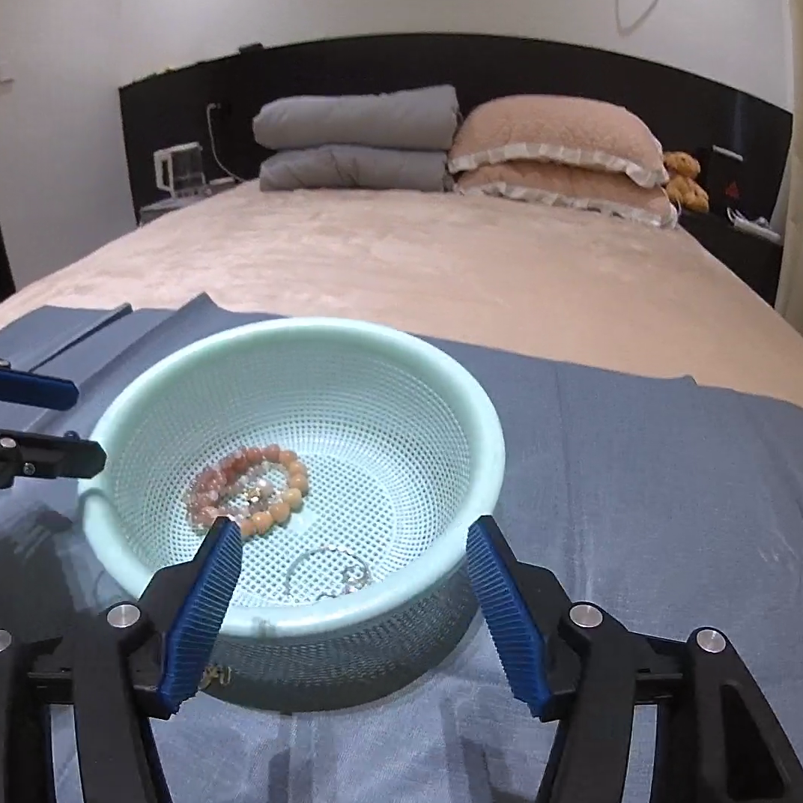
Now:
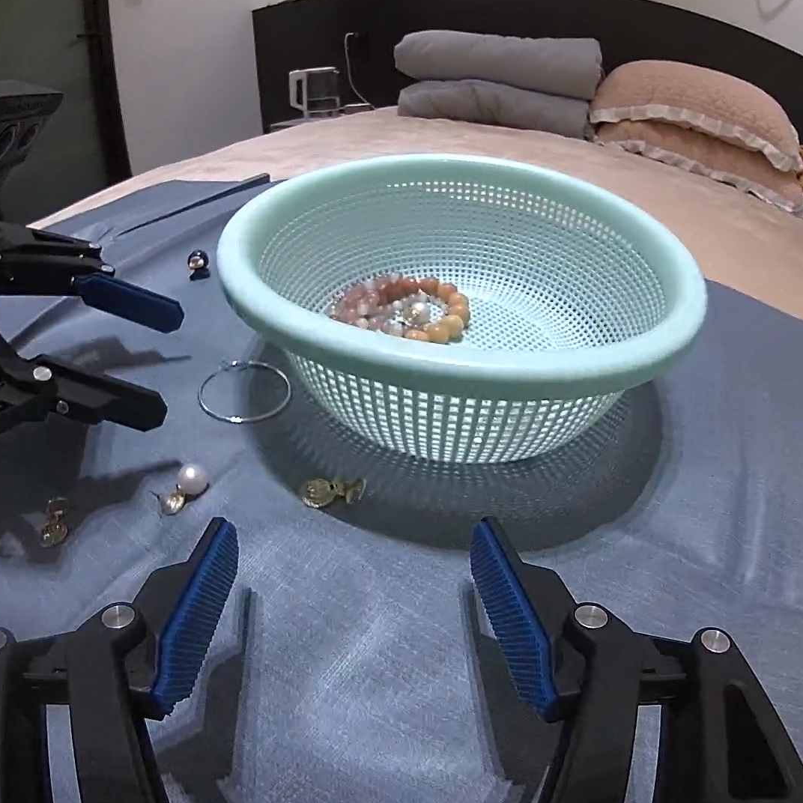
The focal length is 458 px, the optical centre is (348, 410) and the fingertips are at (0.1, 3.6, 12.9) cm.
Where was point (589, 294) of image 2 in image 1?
[416, 443]
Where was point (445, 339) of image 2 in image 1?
[286, 516]
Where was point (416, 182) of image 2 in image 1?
[252, 352]
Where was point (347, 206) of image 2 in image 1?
[192, 389]
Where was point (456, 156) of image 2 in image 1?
[287, 319]
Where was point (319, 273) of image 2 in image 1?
[176, 458]
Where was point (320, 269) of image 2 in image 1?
[178, 451]
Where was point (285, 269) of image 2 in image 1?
[146, 461]
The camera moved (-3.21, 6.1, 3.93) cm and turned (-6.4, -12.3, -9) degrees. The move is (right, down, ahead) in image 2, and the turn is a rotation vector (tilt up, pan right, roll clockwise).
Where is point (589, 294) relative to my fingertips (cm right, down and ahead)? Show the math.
In image 1: (416, 443)
Lens distortion: too large to triangulate
Depth ~ 20.4 cm
Right of the camera ~ 12.2 cm
Down from the camera ~ -5.9 cm
Offset = (right, down, depth) - fingertips = (12.2, -5.9, 20.4) - (0.1, 3.6, 12.9) = (12.1, -9.5, 7.5) cm
Between the fingers? no
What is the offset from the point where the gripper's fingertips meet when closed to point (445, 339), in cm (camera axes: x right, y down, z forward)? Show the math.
In image 1: (286, 516)
Lens distortion: small
With the camera's turn undone = (286, 516) rotated by (6.4, 12.3, 9) degrees = (373, 460)
Shift in y = 460 - 339 = 121 px
Pixels from centre = 460 - 410 = 50 px
Depth = (focal length * move down - pixels from centre * move ahead) / shift = (458 * 6.1 - 50 * 3.93) / 121 = (2793.8 - 196.5) / 121 = 2597.3 / 121 = 21.5 cm
Right of the camera = (x - centre x) * depth / focal length = (445 - 348) * 21.5 / 458 = 4.6 cm
Down from the camera = (y - centre y) * depth / focal length = (339 - 410) * 21.5 / 458 = -3.3 cm
Offset = (right, down, depth) - fingertips = (4.6, -3.3, 21.5) - (0.1, 3.6, 12.9) = (4.5, -6.9, 8.6) cm
Between the fingers? no
